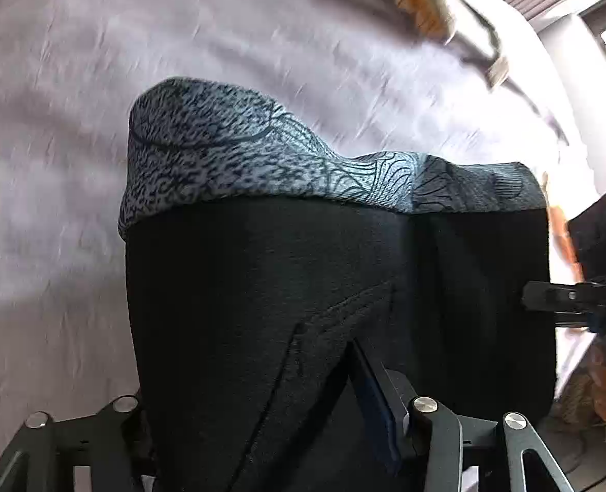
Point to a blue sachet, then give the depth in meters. I can't tell, because I don't see any blue sachet.
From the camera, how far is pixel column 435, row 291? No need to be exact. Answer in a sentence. The estimated depth of pixel column 435, row 291 from the camera is 0.17 m.
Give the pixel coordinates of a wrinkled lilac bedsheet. column 17, row 167
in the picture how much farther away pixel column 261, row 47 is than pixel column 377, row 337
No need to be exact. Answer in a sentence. Relative to the camera, pixel column 261, row 47 is deeper than pixel column 377, row 337 by 0.11 m.
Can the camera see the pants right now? yes
